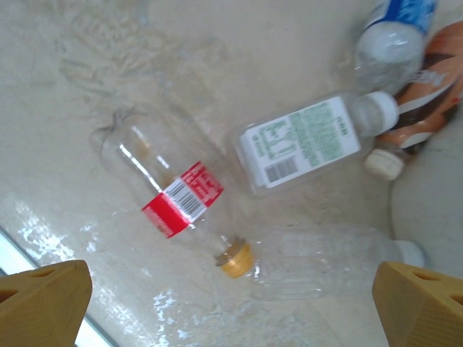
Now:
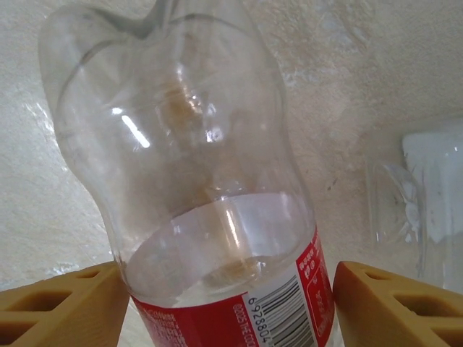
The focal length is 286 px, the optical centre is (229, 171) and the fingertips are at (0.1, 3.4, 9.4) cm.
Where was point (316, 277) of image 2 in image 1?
[196, 182]
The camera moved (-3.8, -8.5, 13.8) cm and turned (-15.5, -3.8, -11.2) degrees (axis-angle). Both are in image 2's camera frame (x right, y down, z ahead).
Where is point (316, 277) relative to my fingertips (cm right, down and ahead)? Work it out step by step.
Same point in image 1: (196, 182)
Lens distortion: small
With the camera's turn undone = (196, 182) rotated by (15.5, 3.8, 11.2) degrees = (221, 99)
Disparity in y = 99 - 277 = -178 px
Pixels from centre = 99 - 171 = -72 px
Depth = (focal length * move down - pixels from centre * move ahead) / disparity = (286 * (-8.5) - (-72) * 13.8) / (-178) = (-2431 - (-993.6)) / (-178) = -1437.4 / (-178) = 8.1 cm
Right of the camera = (x - centre x) * depth / focal length = (316 - 229) * 8.1 / 286 = 2.5 cm
Down from the camera = (y - centre y) * depth / focal length = (277 - 171) * 8.1 / 286 = 3.0 cm
From the fingertips = (right, down, depth) - fingertips = (2.5, 3.0, 8.1) - (0.1, 3.4, 9.4) = (2.4, -0.4, -1.3) cm
Between the fingers? maybe
